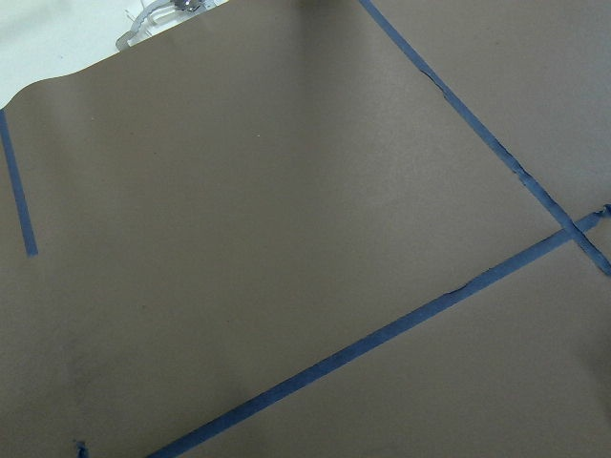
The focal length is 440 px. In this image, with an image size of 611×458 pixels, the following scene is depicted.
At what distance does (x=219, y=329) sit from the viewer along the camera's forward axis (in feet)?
1.140

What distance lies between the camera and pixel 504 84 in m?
0.405

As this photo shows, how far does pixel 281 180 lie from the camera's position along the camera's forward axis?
39.6 cm

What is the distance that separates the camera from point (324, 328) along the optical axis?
0.336 metres

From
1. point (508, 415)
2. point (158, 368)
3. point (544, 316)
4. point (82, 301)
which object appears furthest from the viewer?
point (82, 301)

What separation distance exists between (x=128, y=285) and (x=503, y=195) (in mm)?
319

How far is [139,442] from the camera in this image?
320 millimetres

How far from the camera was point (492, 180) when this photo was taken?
0.367 metres

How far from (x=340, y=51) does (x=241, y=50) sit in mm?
105

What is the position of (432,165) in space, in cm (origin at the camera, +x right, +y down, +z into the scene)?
(10.9, -5.7, 38.1)

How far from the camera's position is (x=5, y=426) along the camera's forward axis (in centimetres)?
33.9

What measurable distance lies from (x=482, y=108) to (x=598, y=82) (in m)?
0.104

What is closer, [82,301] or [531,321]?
[531,321]

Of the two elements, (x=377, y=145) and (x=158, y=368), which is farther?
(x=377, y=145)

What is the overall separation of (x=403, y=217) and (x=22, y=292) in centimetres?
33.4

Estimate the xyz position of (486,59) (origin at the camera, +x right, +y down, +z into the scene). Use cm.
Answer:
(17.1, -16.3, 42.0)

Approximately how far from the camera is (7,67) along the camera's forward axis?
0.660 m

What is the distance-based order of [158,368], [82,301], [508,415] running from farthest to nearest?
1. [82,301]
2. [158,368]
3. [508,415]

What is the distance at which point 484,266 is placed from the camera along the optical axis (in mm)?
338

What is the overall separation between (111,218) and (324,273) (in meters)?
0.203

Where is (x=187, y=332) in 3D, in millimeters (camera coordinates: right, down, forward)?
(-93, 80, 350)

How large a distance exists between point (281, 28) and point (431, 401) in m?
0.390

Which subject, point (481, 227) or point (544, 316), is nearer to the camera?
point (544, 316)
